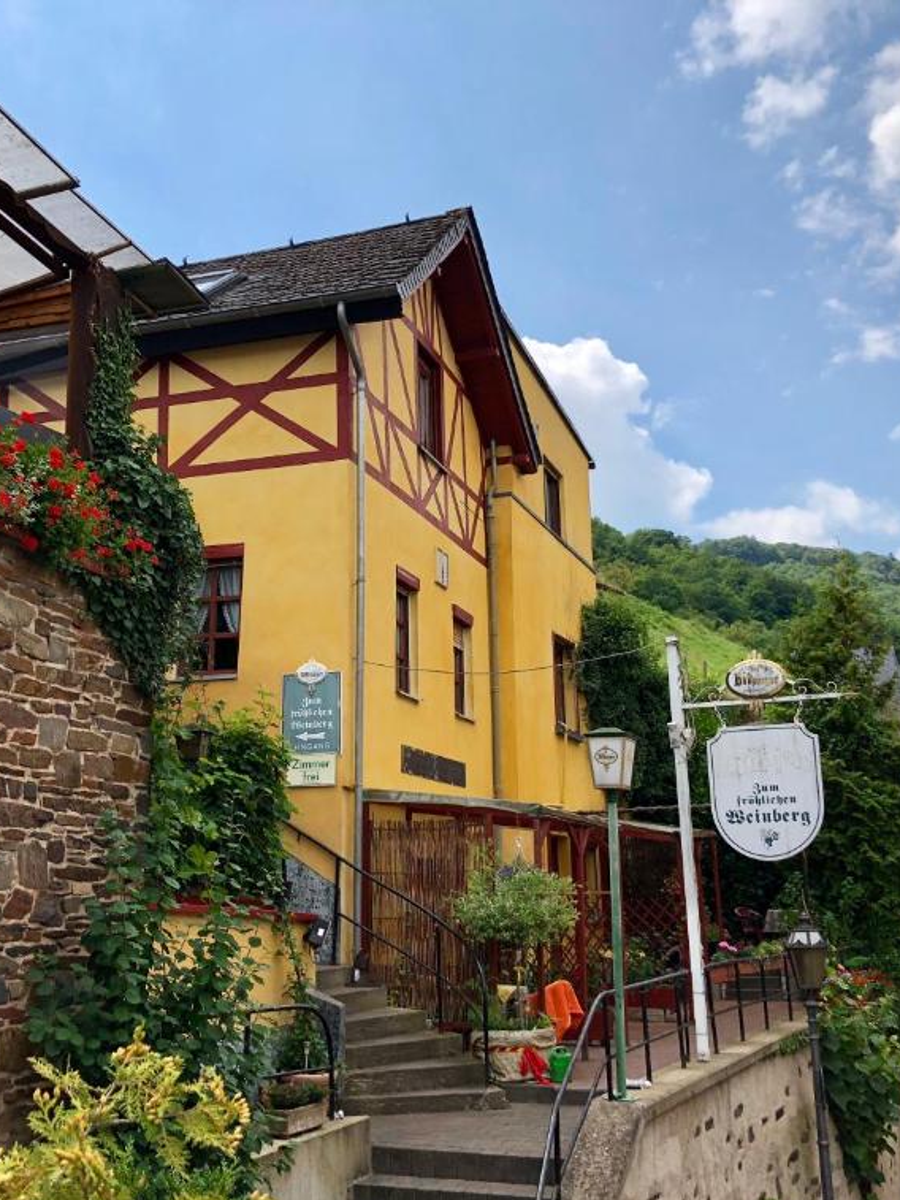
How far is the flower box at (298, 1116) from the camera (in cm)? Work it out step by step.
Opposite edges: (269, 1127), (327, 1113)
Real size ≈ 34.8 cm
Size in the image = √((327 - 269)² + (1127 - 1113)²) = 60 px
Focal length ≈ 1270 px
Distance from the camera = focal length · real size / size in the image = 1270 · 34.8 / 60 = 736.6 cm
